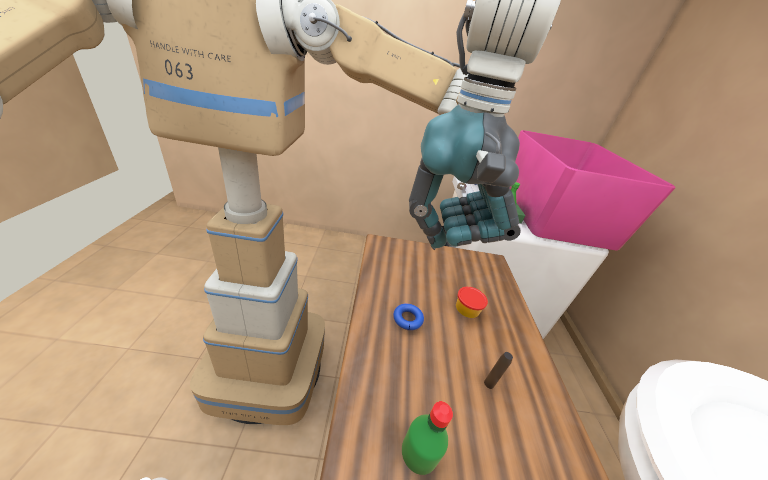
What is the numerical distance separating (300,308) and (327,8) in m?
1.067

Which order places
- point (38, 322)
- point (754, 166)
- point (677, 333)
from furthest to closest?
point (38, 322) > point (677, 333) > point (754, 166)

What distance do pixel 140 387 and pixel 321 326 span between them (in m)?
0.861

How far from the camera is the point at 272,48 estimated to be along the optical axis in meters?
0.612

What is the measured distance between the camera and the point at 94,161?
2.668 metres

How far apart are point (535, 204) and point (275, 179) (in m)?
1.936

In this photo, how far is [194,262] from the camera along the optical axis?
203.9 centimetres

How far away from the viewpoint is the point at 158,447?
1.171 m

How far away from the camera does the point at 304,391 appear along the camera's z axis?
1248 millimetres

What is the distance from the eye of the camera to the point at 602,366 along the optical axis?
5.782ft

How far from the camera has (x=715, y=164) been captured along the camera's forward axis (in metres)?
1.331

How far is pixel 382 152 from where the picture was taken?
86.16 inches

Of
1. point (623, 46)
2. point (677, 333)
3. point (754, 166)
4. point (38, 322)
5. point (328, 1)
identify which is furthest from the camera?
point (623, 46)

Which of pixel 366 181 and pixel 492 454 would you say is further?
pixel 366 181

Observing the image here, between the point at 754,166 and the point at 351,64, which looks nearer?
the point at 351,64

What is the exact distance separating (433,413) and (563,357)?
5.942ft

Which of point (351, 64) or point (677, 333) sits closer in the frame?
point (351, 64)

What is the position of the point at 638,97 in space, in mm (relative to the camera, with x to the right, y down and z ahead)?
(1613, -903, 1811)

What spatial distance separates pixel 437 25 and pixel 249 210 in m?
1.647

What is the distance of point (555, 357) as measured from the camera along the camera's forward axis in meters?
1.844

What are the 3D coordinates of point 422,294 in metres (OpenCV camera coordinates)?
(0.129, 0.183, 0.960)

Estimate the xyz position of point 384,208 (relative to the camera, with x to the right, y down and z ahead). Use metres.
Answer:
(0.004, -0.272, 2.463)

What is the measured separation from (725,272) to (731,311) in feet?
0.540
